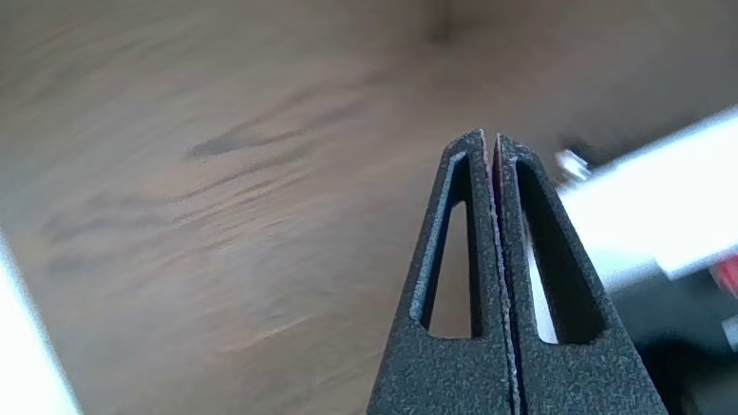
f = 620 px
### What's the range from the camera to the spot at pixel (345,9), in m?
0.809 metres

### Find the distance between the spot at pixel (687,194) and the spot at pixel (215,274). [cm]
59.4 centimetres

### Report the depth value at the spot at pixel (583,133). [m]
0.786 metres

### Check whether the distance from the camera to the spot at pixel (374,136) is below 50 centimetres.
no

